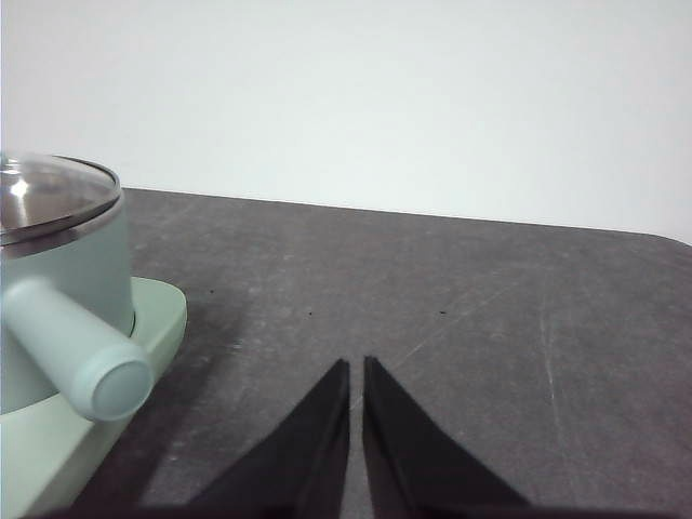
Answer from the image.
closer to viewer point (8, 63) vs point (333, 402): point (333, 402)
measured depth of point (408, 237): 65.1 centimetres
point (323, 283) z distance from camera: 51.1 centimetres
